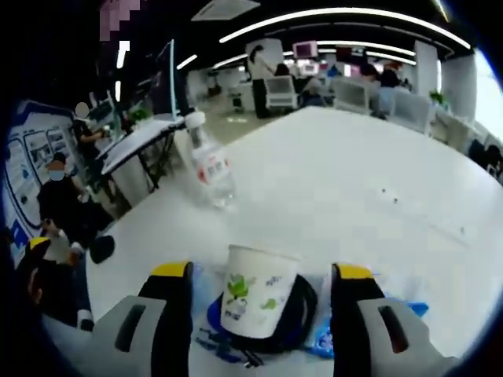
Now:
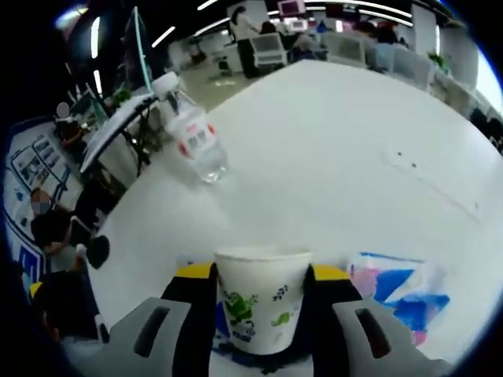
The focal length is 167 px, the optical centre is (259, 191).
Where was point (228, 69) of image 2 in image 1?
[241, 107]
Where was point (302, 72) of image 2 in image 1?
[310, 118]
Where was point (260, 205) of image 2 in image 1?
[258, 228]
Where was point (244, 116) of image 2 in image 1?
[253, 156]
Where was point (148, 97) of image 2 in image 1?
[174, 125]
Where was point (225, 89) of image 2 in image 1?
[238, 126]
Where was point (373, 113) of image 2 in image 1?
[365, 157]
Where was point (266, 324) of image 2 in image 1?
[254, 304]
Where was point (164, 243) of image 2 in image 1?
[171, 251]
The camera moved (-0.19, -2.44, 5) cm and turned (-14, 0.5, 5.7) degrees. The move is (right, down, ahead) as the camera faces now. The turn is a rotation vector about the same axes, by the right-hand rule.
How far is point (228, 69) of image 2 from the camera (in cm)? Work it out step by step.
In image 1: (241, 107)
Lens distortion: too large to triangulate
Depth ≈ 326.8 cm
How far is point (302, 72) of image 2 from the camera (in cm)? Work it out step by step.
In image 1: (310, 118)
Lens distortion: too large to triangulate
Depth ≈ 50.1 cm
